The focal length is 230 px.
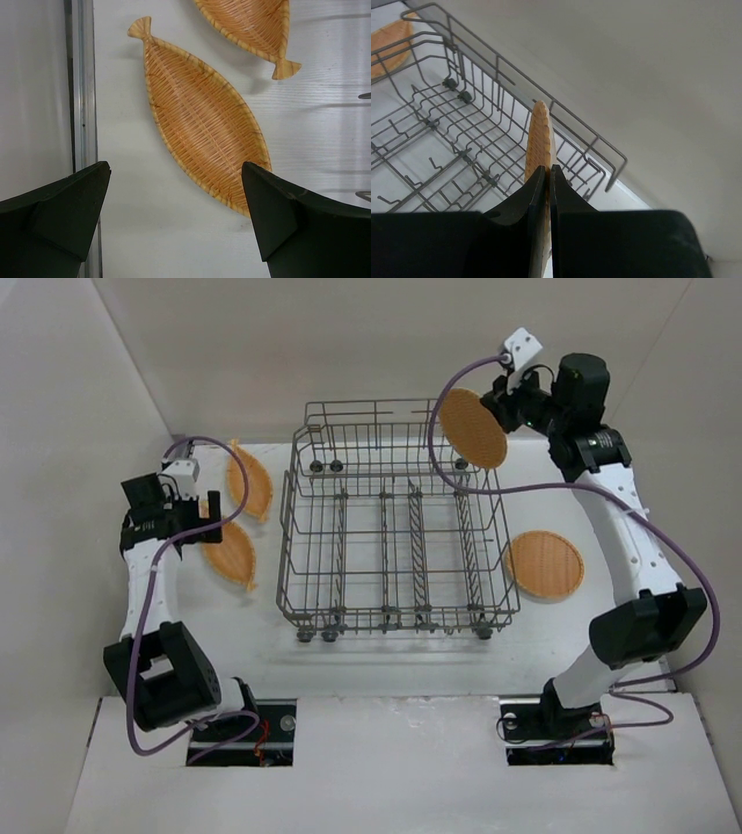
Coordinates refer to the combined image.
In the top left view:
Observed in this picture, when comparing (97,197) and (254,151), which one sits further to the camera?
(254,151)

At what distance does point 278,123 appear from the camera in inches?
11.50

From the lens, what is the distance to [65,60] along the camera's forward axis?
0.364 metres

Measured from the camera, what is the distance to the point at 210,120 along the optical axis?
291 mm

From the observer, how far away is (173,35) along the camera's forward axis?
298 mm

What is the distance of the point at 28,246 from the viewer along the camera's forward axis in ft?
0.234

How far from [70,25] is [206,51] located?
0.233m

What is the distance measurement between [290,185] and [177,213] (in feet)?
0.759

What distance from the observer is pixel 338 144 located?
11.29 inches

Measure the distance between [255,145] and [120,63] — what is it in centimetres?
20.7

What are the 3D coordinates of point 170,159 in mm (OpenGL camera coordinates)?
(-22, -23, -306)

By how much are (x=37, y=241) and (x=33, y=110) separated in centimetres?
33.9

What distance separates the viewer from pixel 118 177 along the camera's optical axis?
0.315 m

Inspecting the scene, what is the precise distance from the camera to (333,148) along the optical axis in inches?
11.32

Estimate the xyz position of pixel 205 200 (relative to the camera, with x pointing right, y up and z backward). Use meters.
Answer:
(0.025, -0.079, -0.305)

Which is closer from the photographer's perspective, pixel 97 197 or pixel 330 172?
pixel 97 197

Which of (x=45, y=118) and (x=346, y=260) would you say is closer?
(x=346, y=260)
